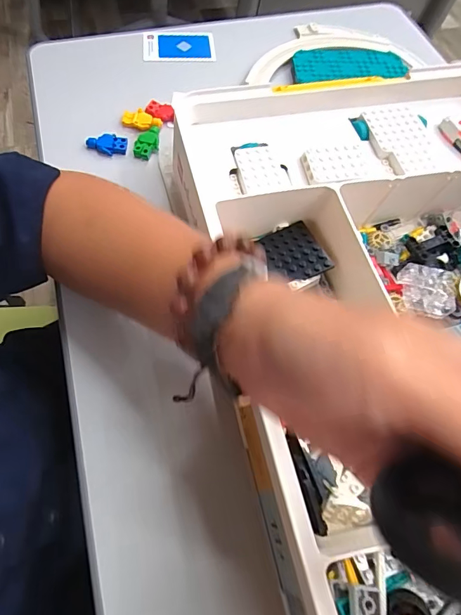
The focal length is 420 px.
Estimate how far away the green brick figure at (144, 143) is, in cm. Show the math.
Edges: (146, 130), (146, 160)
Actual size ≈ 3.0 cm
Apparent size = 160 - 130 = 30 px
Distance = focal length × actual size / apparent size = 420 × 3.0 / 30 = 42.0 cm
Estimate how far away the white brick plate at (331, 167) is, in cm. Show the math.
Edges: (302, 168), (370, 160)
Actual size ≈ 5.3 cm
Apparent size = √((370 - 302)² + (168 - 160)²) = 68 px
Distance = focal length × actual size / apparent size = 420 × 5.3 / 68 = 32.7 cm
